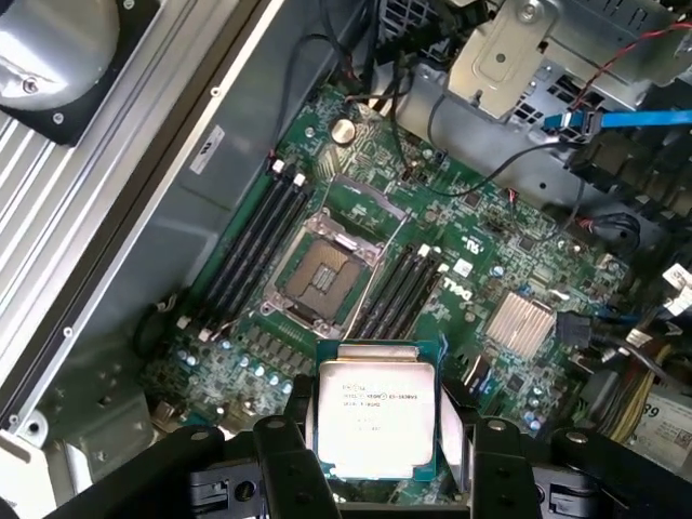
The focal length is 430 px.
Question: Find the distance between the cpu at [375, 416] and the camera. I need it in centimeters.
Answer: Approx. 13.9 cm.

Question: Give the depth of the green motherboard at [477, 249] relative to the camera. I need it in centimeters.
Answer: Approx. 36.0 cm.

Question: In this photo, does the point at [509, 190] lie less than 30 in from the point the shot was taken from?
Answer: Yes.

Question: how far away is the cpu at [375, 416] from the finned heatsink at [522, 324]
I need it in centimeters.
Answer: Approx. 25.0 cm.

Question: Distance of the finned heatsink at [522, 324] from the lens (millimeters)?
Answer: Approx. 348 mm.

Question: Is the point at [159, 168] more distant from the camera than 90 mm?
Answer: Yes.

